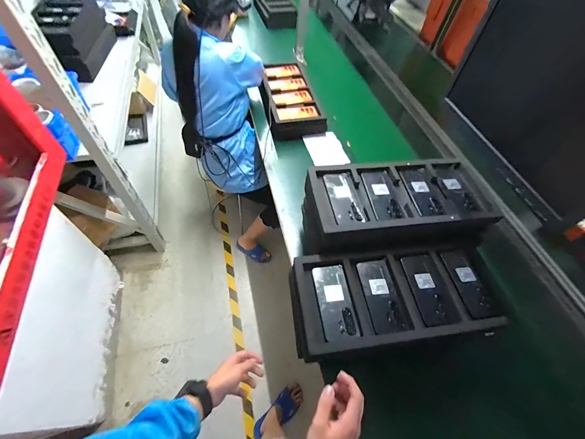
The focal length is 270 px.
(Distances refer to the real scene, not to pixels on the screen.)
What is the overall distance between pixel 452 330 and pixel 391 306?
0.139 metres

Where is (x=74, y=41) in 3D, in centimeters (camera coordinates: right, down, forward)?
(-102.0, -83.1, 126.3)

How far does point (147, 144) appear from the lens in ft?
6.570

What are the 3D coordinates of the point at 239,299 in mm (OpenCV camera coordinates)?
(-298, 450, 1514)

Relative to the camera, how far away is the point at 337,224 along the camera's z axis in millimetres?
658

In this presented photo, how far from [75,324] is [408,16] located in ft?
9.613

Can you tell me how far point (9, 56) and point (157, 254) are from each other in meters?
1.180

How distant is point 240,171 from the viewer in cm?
127.4

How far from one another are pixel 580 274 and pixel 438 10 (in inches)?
67.57

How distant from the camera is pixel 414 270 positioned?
69.1cm

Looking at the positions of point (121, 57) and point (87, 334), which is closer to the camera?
point (87, 334)

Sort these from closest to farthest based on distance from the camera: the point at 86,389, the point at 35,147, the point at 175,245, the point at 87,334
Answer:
the point at 35,147 < the point at 86,389 < the point at 87,334 < the point at 175,245

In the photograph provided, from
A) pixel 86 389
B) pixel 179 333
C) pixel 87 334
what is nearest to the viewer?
pixel 86 389

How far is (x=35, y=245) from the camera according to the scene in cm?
57.8

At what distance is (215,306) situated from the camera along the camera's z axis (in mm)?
1472

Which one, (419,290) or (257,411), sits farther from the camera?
(257,411)

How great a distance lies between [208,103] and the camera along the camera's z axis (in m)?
1.048

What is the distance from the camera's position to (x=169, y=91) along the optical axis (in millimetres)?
1153

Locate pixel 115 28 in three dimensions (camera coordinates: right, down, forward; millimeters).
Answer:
(-1059, -1141, 1618)

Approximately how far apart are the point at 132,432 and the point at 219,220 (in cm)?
151.5

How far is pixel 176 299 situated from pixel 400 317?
1285 millimetres

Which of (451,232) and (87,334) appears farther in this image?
(87,334)

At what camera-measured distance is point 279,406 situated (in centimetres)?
120.4
